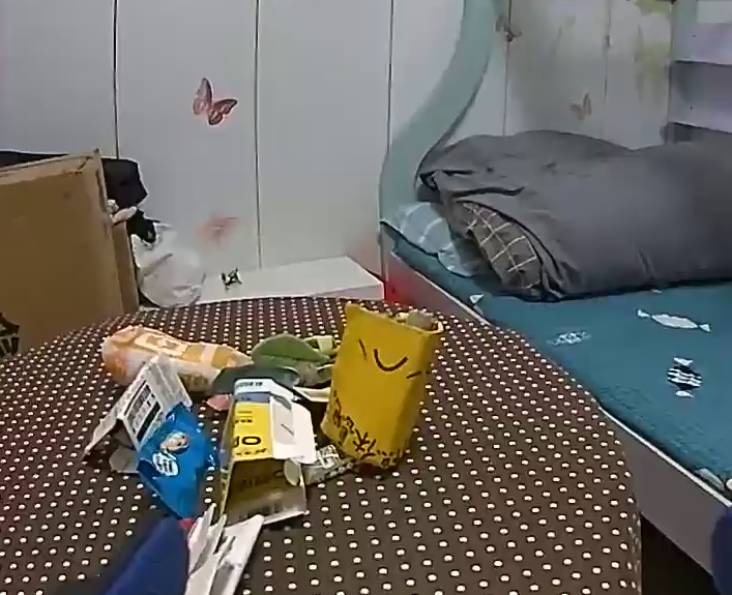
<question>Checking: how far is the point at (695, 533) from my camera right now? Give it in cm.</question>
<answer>80 centimetres</answer>
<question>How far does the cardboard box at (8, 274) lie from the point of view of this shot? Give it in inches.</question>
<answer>39 inches</answer>
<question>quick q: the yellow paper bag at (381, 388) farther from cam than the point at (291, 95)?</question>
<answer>no</answer>
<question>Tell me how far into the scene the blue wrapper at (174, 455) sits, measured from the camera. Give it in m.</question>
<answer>0.37 metres</answer>
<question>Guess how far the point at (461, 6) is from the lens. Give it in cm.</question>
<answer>180 centimetres</answer>
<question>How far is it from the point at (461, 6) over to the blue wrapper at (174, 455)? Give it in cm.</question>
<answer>178 centimetres</answer>
